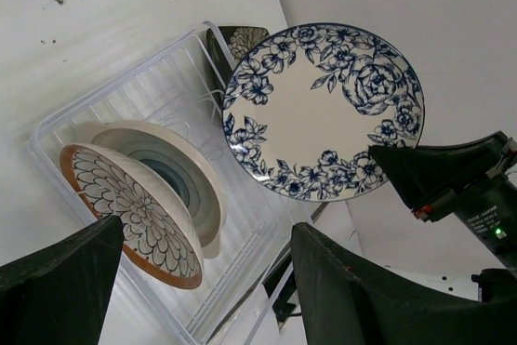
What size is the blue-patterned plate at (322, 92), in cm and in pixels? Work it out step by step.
Physical size ~ 21.3 cm
Edges: (223, 112), (423, 112)
Size in the image = 423 - 223 = 200 px
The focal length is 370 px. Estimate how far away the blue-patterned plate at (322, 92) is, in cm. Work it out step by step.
Distance from the camera = focal length * physical size / size in the image = 370 * 21.3 / 200 = 39.4 cm
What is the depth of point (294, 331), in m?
0.792
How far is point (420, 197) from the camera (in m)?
0.386
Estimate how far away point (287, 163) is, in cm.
45.8
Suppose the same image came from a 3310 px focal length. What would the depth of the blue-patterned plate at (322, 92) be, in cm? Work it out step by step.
Distance from the camera = focal length * physical size / size in the image = 3310 * 21.3 / 200 = 352.5 cm
